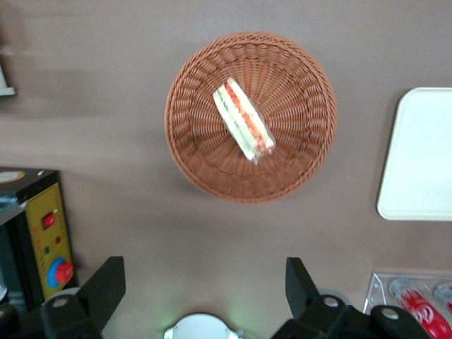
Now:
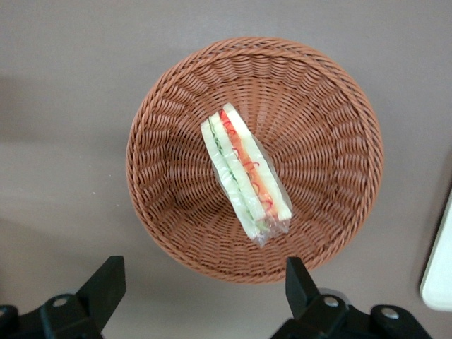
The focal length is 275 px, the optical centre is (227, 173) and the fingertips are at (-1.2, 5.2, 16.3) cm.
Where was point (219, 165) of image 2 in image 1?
[227, 118]
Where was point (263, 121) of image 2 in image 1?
[255, 88]
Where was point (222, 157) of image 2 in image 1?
[228, 113]
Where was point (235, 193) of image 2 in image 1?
[238, 134]
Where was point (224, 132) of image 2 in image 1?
[228, 97]
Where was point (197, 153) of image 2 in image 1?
[211, 114]
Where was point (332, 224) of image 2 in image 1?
[307, 158]
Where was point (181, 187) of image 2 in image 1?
[201, 140]
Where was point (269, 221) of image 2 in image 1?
[260, 149]
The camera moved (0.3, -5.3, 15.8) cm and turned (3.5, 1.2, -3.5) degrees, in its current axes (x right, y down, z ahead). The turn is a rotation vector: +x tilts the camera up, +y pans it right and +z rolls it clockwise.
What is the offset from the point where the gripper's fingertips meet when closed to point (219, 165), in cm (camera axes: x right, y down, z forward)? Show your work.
Same point in image 1: (227, 118)
Lens distortion: small
Corrected for the turn = (227, 118) rotated by (-3.5, -1.2, 3.5) degrees = (224, 135)
Parallax in y = 135 − 165 = -30 px
Pixels from centre = 135 − 173 = -38 px
Depth = (focal length × move down − pixels from centre × move ahead) / parallax = (275 × (-5.3) − (-38) × 15.8) / (-30) = (-1457.5 − (-600.4)) / (-30) = -857.1 / (-30) = 28.6 cm
Right of the camera = (x − centre x) × depth / focal length = (219 − 227) × 28.6 / 275 = -0.8 cm
Down from the camera = (y − centre y) × depth / focal length = (165 − 173) × 28.6 / 275 = -0.8 cm
Offset = (right, down, depth) − fingertips = (-0.8, -0.8, 28.6) − (-1.2, 5.2, 16.3) = (0.4, -6.0, 12.3) cm
Between the fingers? no
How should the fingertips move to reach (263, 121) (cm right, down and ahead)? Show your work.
Same point in image 1: (255, 88)
Lens distortion: small
Corrected for the turn = (255, 88) rotated by (-3.5, -1.2, 3.5) degrees = (253, 108)
Parallax in y = 108 − 121 = -13 px
Pixels from centre = 108 − 173 = -65 px
Depth = (focal length × move down − pixels from centre × move ahead) / parallax = (275 × (-5.3) − (-65) × 15.8) / (-13) = (-1457.5 − (-1027)) / (-13) = -430.5 / (-13) = 33.1 cm
Right of the camera = (x − centre x) × depth / focal length = (263 − 227) × 33.1 / 275 = 4.3 cm
Down from the camera = (y − centre y) × depth / focal length = (121 − 173) × 33.1 / 275 = -6.3 cm
Offset = (right, down, depth) − fingertips = (4.3, -6.3, 33.1) − (-1.2, 5.2, 16.3) = (5.5, -11.5, 16.8) cm
Between the fingers? no
